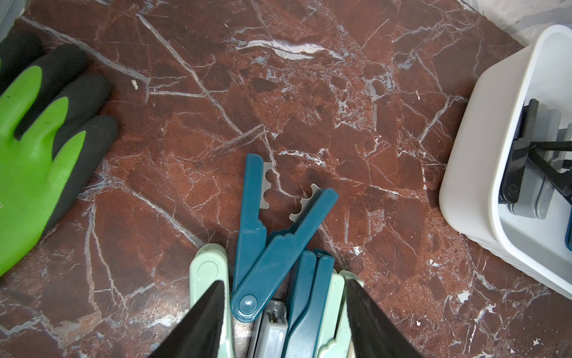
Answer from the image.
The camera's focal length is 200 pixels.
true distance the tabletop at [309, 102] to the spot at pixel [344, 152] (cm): 6.7
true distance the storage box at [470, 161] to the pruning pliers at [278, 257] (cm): 23.3
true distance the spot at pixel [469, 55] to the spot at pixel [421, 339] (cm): 36.6
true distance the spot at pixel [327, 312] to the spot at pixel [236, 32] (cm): 28.3
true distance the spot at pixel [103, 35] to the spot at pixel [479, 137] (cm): 39.4
